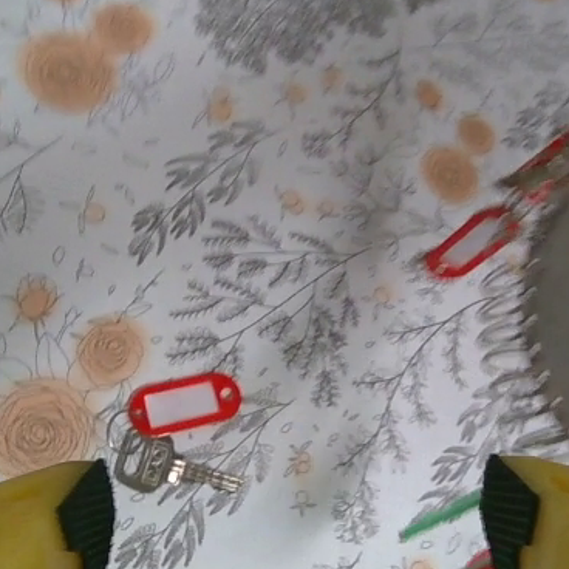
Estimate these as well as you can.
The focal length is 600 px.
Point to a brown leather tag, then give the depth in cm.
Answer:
Brown leather tag not found
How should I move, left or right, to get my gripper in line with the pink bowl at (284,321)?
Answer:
Not visible
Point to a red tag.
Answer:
(183,402)
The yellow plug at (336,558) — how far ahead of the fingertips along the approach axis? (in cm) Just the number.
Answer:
Not visible
